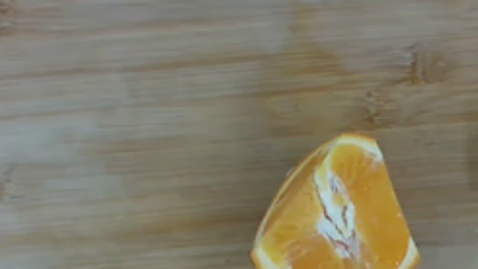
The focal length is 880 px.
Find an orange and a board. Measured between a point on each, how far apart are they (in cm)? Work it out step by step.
Orange: pixel (332, 246), depth ≈ 39.1 cm
Board: pixel (155, 94), depth ≈ 42.7 cm
Offset in the image plane ≈ 11.4 cm
Depth offset = 42.7 − 39.1 = 3.6 cm
Total distance = √(offset in the image plane² + depth offset²) = √(11.4² + 3.6²) = 12.0 cm
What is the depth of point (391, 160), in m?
0.430
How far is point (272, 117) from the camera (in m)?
0.428
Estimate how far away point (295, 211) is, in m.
0.389
